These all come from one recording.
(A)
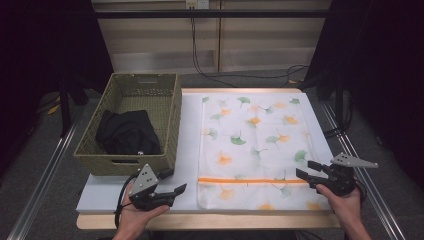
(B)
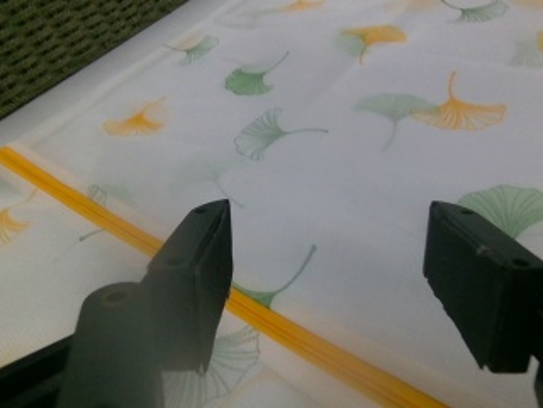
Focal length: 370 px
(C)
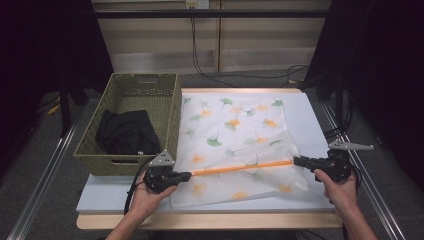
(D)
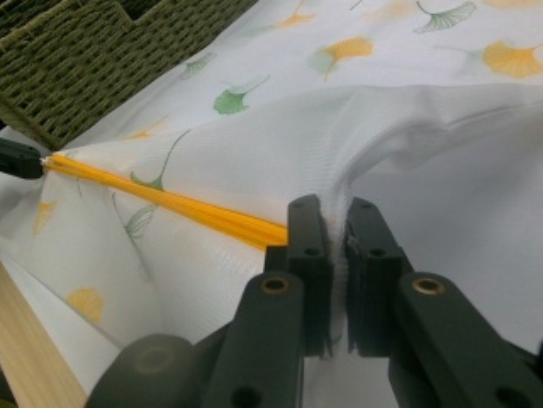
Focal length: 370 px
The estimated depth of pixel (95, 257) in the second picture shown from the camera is 0.21 metres.
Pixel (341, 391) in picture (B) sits 0.14 metres from the camera.
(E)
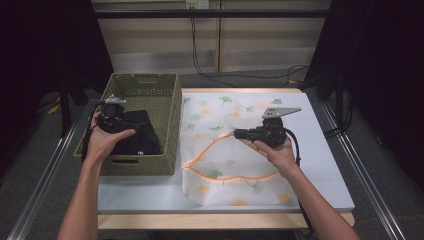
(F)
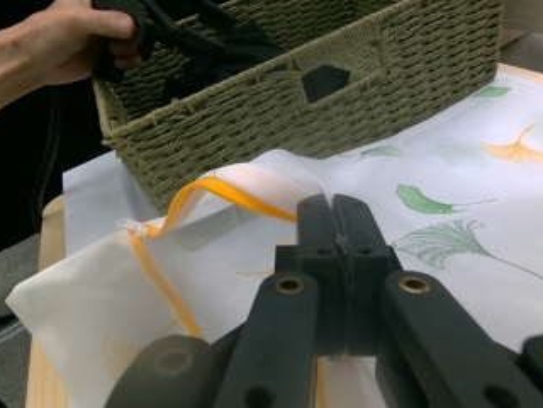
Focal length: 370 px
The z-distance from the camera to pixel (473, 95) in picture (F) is 0.37 metres.
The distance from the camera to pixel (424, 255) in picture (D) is 0.18 metres.
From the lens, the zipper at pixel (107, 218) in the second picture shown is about 0.23 metres away.
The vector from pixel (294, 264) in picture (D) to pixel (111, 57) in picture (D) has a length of 0.40 metres.
